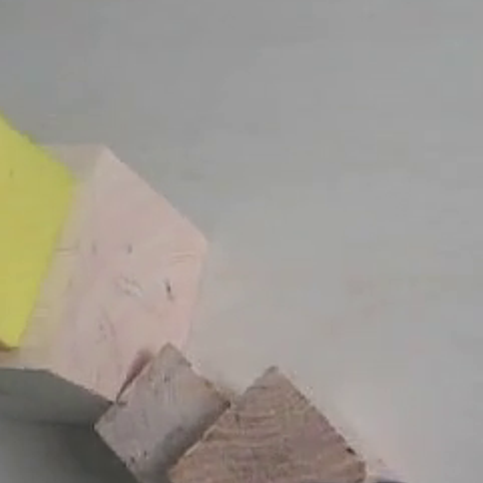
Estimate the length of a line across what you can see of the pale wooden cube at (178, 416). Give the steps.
Actual span ≈ 3.8 cm
Opposite edges: (130, 467), (210, 383)
Span in the image = √((210 − 130)² + (467 − 383)²) = 116 px
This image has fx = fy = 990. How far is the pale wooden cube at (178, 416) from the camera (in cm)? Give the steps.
Depth = focal length × actual span / span in the image = 990 × 3.8 / 116 = 32.4 cm
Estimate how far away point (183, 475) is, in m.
0.304
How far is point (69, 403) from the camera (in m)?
0.349
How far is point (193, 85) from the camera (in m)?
0.432
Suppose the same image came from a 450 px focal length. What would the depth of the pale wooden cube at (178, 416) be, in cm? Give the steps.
Depth = focal length × actual span / span in the image = 450 × 3.8 / 116 = 14.7 cm
